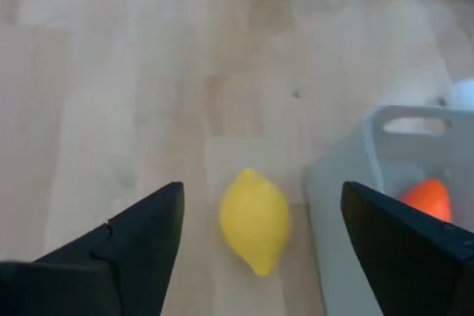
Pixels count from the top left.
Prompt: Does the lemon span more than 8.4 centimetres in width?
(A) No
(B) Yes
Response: A

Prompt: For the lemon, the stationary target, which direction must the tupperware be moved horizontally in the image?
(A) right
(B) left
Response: B

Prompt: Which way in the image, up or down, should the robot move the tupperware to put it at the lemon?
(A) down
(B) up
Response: A

